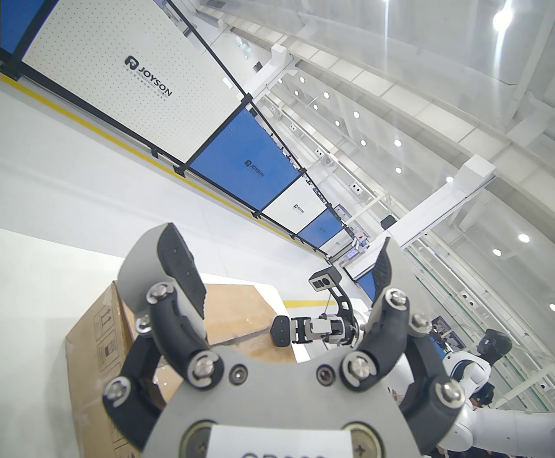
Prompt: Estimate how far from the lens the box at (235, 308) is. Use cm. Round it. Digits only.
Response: 42

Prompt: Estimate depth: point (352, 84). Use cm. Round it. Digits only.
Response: 586

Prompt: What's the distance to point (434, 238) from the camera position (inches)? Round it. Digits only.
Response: 265

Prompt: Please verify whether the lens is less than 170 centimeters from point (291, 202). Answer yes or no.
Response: No

